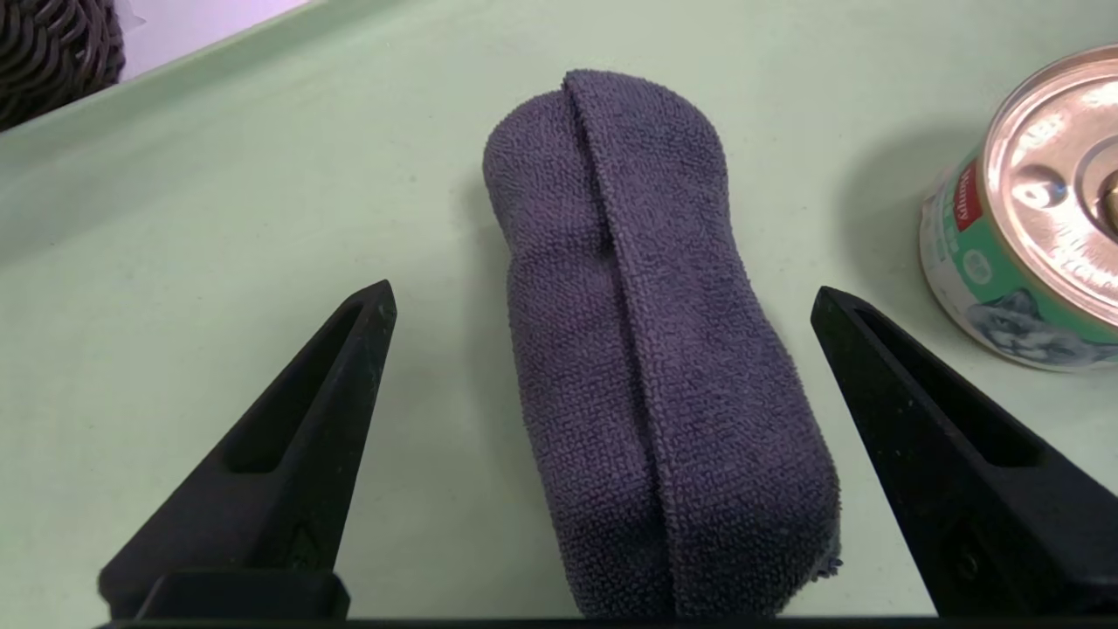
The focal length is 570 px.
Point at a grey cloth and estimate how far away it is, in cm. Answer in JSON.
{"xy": [685, 464], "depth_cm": 9.3}
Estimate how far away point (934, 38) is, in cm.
16.7
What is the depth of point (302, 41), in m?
0.194
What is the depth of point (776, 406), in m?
0.099
